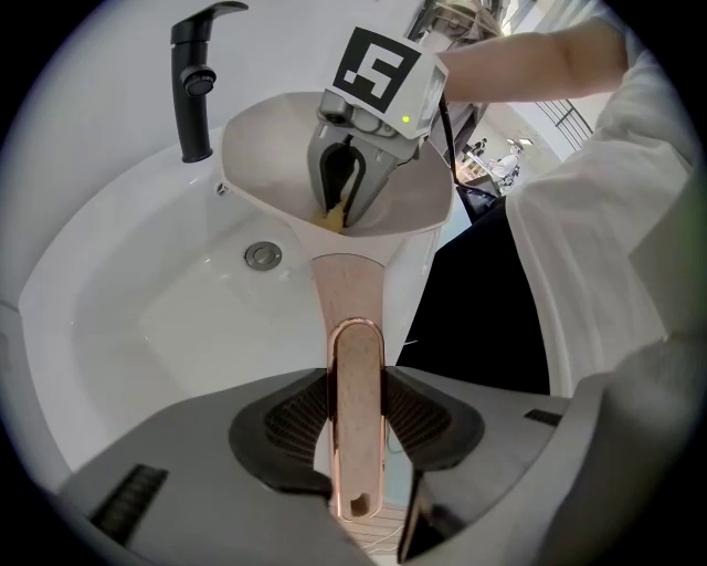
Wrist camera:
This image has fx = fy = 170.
Q1. Give an estimate of the distance between the spot at <213, 299> and the spot at <295, 349>. Use cm. A rough figure will do.
A1. 14 cm

Q2. I'd like to know how much farther the spot at <213, 299> is than the spot at <206, 202> from where the camera is. Use cm. A rough figure will do.
A2. 3 cm

Q3. Camera-to-spot at <295, 349> range (cm)? A rough figure will do.
A3. 21 cm

Q4. whats closer to the camera the spot at <348, 215> or the spot at <264, 269>
A4. the spot at <348, 215>

Q5. what is distance of the spot at <307, 355> to the camera
Use cm. A rough figure will do.
A5. 21 cm

